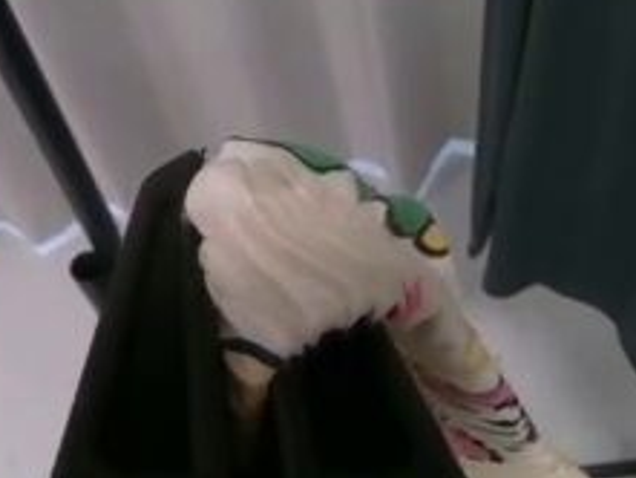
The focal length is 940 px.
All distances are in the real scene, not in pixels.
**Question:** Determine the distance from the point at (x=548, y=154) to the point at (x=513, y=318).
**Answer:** 2.0 ft

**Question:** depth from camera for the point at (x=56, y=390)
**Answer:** 4.5 ft

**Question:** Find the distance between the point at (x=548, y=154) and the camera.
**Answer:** 2.5 ft

